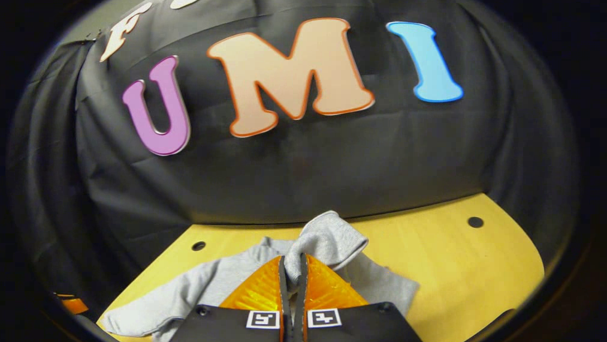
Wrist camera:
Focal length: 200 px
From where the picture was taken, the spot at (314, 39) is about 36.0 cm away.
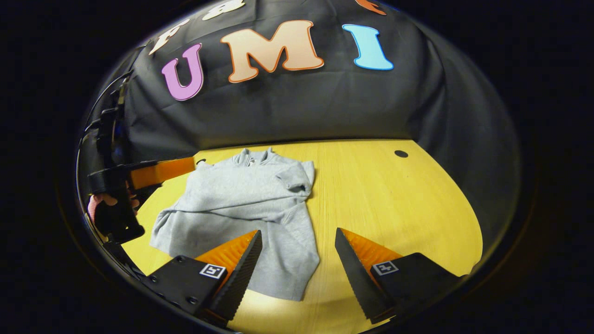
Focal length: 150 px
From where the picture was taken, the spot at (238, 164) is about 47.9 cm away.
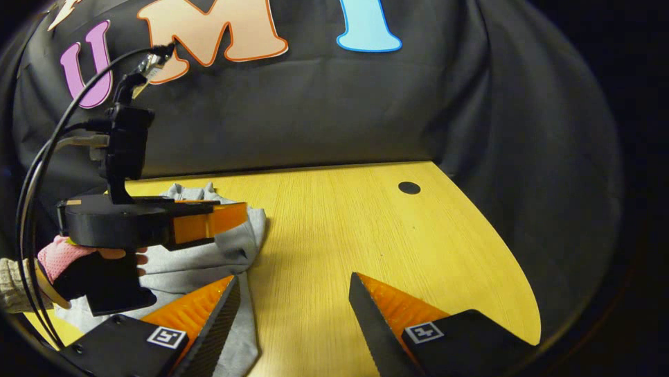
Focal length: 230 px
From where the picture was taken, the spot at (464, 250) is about 32.2 cm away.
